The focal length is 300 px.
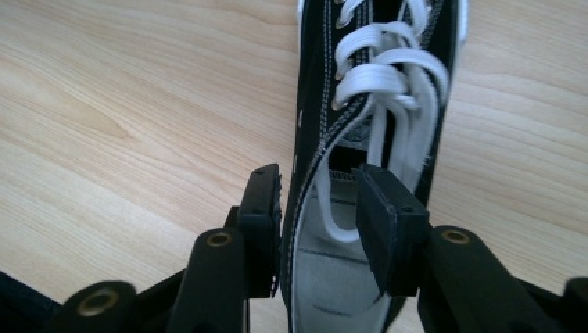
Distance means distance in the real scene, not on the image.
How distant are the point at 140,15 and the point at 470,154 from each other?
23.6 cm

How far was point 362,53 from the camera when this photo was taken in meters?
0.129

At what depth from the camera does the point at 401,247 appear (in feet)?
0.233

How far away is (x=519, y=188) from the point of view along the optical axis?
17.2cm

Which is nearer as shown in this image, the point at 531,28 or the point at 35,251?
the point at 531,28

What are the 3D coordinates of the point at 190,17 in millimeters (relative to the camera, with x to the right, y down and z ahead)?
(-71, -102, 206)

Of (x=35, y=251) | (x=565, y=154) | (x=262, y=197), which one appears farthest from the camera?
(x=35, y=251)

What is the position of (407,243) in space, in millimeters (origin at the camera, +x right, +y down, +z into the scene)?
(27, 18, 71)

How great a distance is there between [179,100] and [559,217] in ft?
0.786

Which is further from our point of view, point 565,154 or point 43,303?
point 43,303

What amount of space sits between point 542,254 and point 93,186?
11.08 inches

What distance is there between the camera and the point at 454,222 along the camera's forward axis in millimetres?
175

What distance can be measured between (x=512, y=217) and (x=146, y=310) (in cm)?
19.0

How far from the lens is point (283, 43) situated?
19.6 centimetres

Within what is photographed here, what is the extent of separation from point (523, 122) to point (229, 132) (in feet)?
0.580

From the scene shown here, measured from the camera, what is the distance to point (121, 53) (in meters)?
0.210

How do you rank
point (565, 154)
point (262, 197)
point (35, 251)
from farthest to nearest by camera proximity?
point (35, 251) → point (565, 154) → point (262, 197)

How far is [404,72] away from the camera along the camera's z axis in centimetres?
12.5

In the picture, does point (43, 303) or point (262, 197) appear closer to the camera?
point (262, 197)

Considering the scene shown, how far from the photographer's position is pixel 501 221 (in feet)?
0.563

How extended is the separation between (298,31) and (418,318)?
0.185 meters

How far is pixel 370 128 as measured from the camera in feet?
0.440

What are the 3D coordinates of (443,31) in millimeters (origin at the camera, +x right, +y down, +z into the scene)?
(67, -61, 134)
